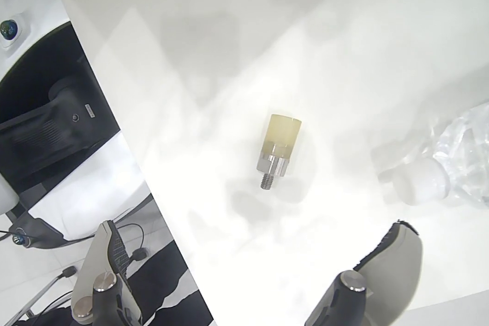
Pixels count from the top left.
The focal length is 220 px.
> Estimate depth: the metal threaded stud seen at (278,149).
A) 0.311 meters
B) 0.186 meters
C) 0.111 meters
B
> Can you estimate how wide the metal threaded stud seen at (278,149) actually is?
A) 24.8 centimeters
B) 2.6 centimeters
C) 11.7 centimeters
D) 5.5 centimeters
B
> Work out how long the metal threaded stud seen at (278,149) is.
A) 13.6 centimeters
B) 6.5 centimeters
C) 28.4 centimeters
B
